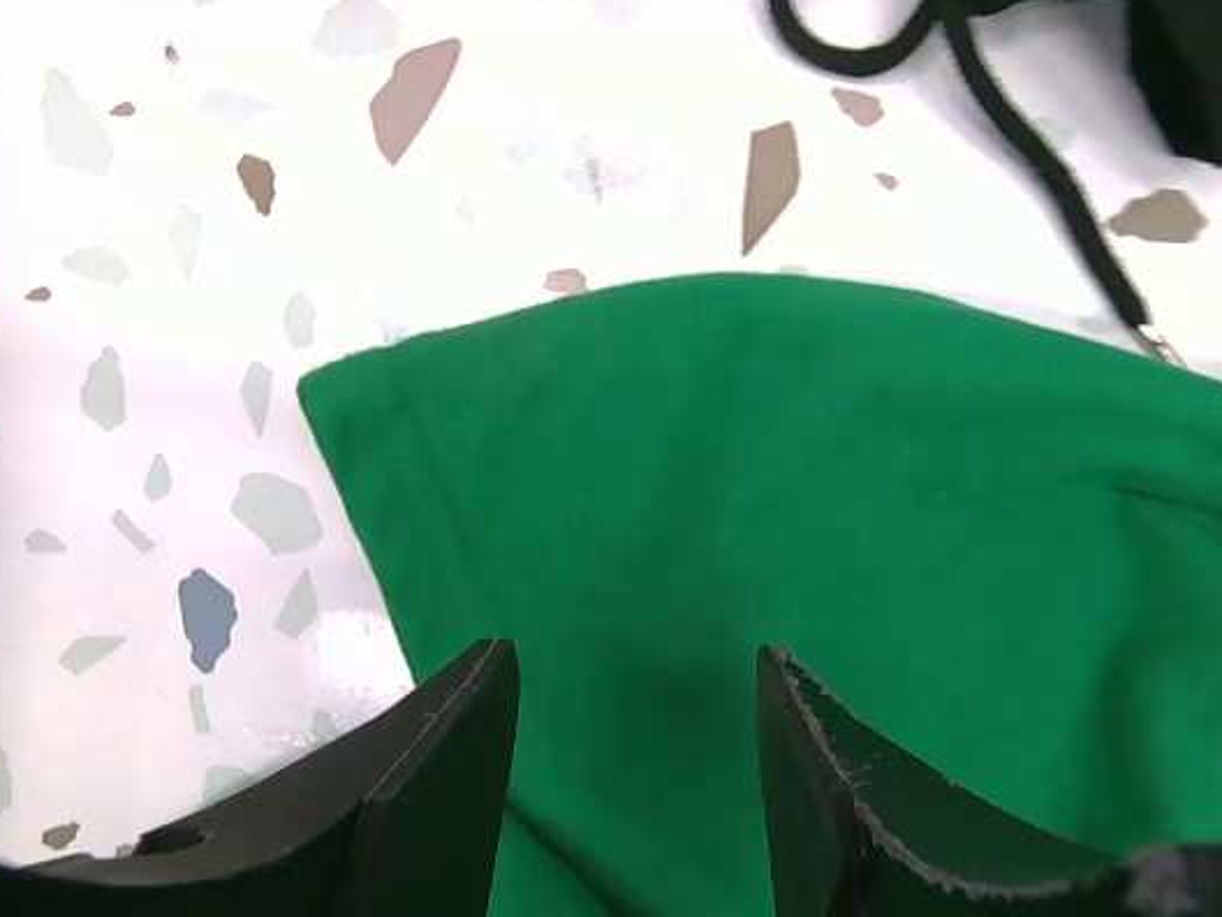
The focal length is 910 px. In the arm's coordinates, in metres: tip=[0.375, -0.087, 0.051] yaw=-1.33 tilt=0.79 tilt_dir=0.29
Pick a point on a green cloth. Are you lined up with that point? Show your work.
Green cloth: pixel (1098, 577)
Where the gripper would land if lowered vertically: (650, 626)
Gap right in the picture ≈ 0.090 m
Gap up in the picture ≈ 0.011 m
Picture right, in the arm's axes = (cos(yaw), sin(yaw)) = (cos(-1.33), sin(-1.33)) = (0.238, -0.971)
Picture up, in the arm's axes = (-sin(yaw), cos(yaw)) = (0.971, 0.238)
Move = gap right × picture right + gap up × picture up = 0.090 × (0.238, -0.971) + 0.011 × (0.971, 0.238) = (0.032, -0.085) m
Goal = tip + move = (0.375, -0.087) + (0.032, -0.085) = (0.407, -0.172) m
Length of the move = √(0.032² + (-0.085)²) = 0.091 m
Lined up (within 0.02 m)? 0.091 ≥ 0.02, so no
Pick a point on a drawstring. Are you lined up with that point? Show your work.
Drawstring: pixel (943, 1)
Where the gripper would land if lowered vertically: (650, 626)
Gap right in the picture ≈ 0.055 m
Gap up in the picture ≈ 0.118 m
Picture right, in the arm's axes = (cos(yaw), sin(yaw)) = (cos(-1.33), sin(-1.33)) = (0.238, -0.971)
Picture up, in the arm's axes = (-sin(yaw), cos(yaw)) = (0.971, 0.238)
Move = gap right × picture right + gap up × picture up = 0.055 × (0.238, -0.971) + 0.118 × (0.971, 0.238) = (0.128, -0.025) m
Goal = tip + move = (0.375, -0.087) + (0.128, -0.025) = (0.503, -0.112) m
Length of the move = √(0.128² + (-0.025)²) = 0.130 m
Lined up (within 0.02 m)? 0.130 ≥ 0.02, so no
